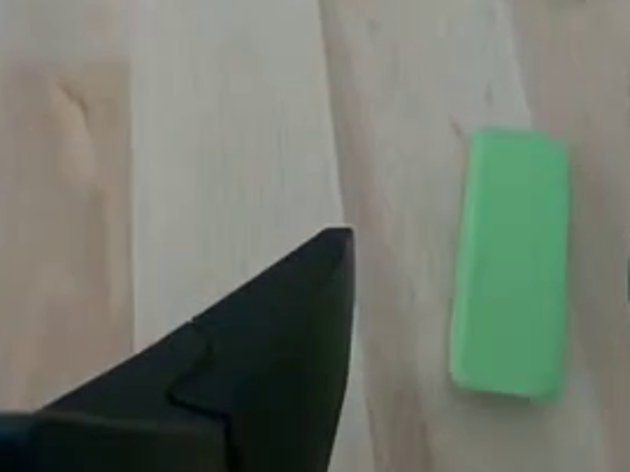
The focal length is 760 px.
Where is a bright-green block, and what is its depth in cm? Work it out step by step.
Position in the image: (507, 319)
Edge pixels: (504, 395), (522, 130)
Span in pixels = √((522 - 504)² + (395 - 130)²) = 266 px
True span ≈ 5.8 cm
Depth = focal length × true span / span in pixels = 760 × 5.8 / 266 = 16.6 cm
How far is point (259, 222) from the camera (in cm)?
16.1
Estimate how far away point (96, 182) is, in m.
0.159
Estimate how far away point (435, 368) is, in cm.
15.5
